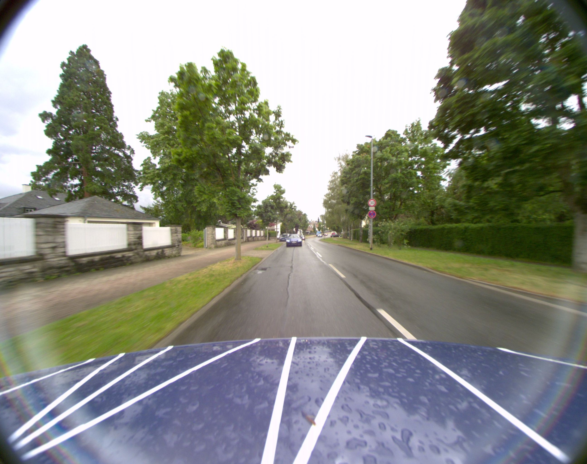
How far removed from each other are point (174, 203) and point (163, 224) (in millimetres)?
12427

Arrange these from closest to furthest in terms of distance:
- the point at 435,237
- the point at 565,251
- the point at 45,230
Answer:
the point at 45,230 → the point at 565,251 → the point at 435,237

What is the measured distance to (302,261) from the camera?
1246 centimetres

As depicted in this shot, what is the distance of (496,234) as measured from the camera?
13855mm

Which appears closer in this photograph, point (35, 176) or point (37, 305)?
point (37, 305)

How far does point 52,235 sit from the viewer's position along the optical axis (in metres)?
6.17

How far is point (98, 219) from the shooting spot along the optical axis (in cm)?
1480

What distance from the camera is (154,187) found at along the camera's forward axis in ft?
78.6

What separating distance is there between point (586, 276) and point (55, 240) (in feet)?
54.9

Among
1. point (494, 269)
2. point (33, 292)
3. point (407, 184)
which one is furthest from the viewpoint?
point (407, 184)

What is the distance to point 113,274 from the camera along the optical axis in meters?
7.64

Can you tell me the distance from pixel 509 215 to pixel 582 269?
2758 millimetres

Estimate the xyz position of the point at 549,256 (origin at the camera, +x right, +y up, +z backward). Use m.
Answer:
(13.62, -1.20, -11.03)

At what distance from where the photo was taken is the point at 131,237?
918 centimetres

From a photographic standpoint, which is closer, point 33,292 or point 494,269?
point 33,292

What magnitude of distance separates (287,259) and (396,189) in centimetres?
1116

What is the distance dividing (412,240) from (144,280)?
83.9 feet

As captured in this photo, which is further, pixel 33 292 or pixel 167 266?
pixel 167 266

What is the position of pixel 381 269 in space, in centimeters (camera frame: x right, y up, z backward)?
(387, -156, -917)

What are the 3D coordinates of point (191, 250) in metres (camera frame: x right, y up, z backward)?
(-9.06, -1.43, -18.05)

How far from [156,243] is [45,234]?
5.13 metres

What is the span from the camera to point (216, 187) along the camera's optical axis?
10.3m

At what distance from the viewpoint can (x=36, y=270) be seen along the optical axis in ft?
19.1
